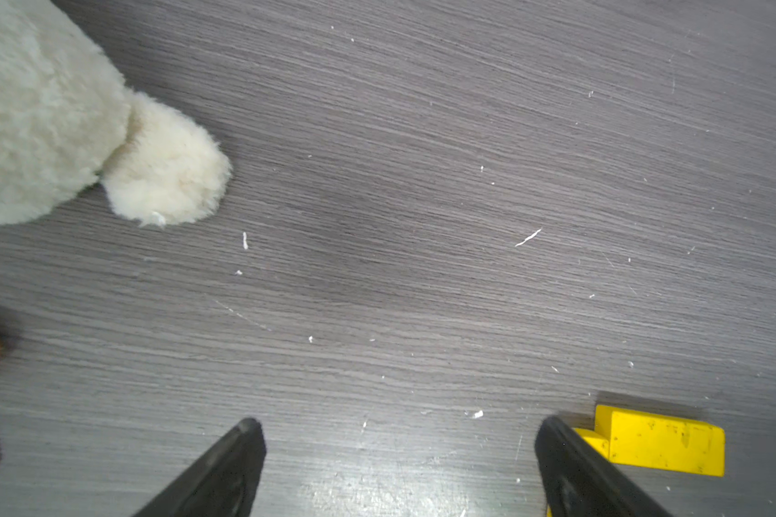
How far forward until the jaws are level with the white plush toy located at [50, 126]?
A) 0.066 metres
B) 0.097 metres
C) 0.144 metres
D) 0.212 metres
A
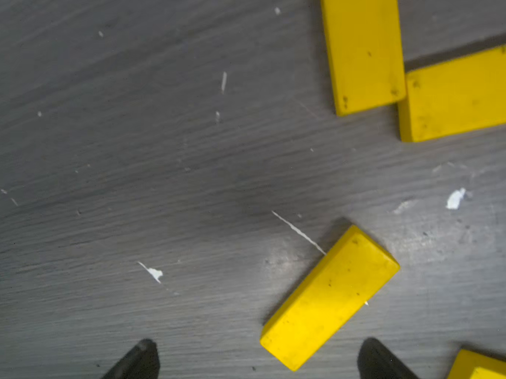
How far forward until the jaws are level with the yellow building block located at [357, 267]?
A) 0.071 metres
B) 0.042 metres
B
